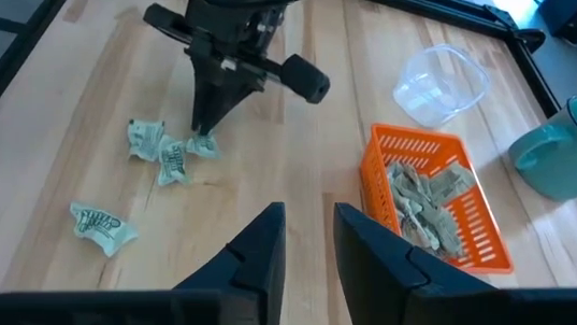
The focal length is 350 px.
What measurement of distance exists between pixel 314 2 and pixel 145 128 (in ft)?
1.21

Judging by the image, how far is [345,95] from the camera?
459 mm

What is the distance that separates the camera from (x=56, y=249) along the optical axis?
0.858ft

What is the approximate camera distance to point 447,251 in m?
0.34

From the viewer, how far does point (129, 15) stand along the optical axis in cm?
42.6

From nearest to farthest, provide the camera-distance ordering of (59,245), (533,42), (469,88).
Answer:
(59,245) → (469,88) → (533,42)

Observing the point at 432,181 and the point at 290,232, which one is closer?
the point at 290,232

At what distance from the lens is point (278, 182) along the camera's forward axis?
354 mm

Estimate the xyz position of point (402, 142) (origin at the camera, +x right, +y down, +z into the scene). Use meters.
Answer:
(0.123, -0.022, 0.380)

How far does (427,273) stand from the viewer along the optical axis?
0.211 feet

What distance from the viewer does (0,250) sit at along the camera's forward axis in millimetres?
250

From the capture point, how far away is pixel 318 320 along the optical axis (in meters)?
0.29

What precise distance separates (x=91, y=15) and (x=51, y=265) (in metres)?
0.30

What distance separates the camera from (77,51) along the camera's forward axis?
372 millimetres

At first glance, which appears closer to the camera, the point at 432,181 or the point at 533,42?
the point at 432,181

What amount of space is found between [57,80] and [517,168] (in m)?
0.55

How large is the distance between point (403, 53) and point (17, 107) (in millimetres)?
510

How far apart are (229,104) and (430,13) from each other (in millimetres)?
486

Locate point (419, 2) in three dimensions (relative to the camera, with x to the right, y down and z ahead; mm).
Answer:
(237, -289, 632)

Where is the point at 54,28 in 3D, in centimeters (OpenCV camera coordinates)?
(-26.0, -14.8, 38.0)

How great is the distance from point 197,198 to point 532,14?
3.80 metres

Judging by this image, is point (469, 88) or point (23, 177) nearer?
point (23, 177)

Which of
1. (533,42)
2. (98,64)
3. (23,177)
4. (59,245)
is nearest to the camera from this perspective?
(59,245)
